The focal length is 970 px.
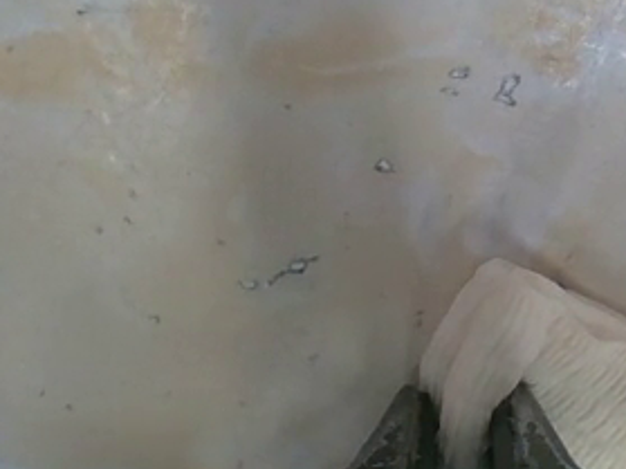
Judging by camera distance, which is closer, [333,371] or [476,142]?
[476,142]

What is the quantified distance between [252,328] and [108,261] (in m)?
0.022

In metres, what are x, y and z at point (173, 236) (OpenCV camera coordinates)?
(-0.018, 0.000, 0.135)

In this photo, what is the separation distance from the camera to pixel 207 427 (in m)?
0.154

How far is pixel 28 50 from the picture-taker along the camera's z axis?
122mm

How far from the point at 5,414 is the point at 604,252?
0.091 metres

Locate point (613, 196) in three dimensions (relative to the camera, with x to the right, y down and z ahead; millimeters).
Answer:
(42, -5, 130)

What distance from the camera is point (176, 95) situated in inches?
4.90

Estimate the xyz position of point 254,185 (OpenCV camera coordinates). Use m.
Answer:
(-0.007, -0.006, 0.131)

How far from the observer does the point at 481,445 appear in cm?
13.9

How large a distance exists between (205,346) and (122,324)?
0.039 ft

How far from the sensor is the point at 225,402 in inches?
5.95

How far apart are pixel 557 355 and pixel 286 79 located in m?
0.056

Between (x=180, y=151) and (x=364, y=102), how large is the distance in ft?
0.079

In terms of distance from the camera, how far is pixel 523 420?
119mm

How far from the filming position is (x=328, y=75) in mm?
122

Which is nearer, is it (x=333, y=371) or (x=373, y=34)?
(x=373, y=34)

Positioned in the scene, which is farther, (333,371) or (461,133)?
(333,371)

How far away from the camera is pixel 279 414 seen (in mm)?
152

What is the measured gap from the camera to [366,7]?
117mm
